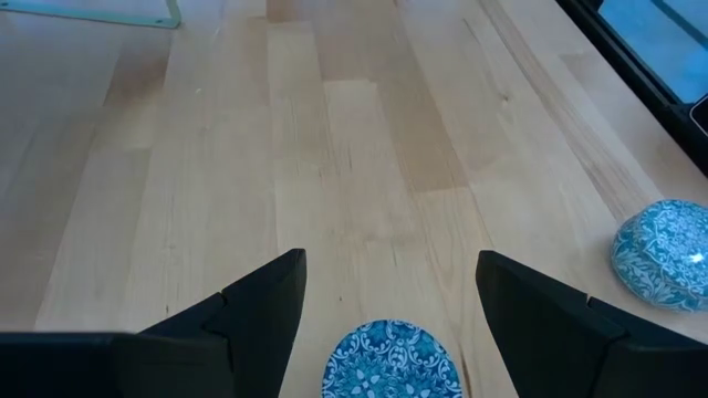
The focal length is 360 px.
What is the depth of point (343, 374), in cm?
16.3
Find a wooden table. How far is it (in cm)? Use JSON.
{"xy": [333, 166], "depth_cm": 27.7}
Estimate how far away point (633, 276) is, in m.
0.218
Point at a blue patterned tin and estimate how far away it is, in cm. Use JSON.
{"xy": [387, 359], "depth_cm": 16.6}
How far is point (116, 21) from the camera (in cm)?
37.3
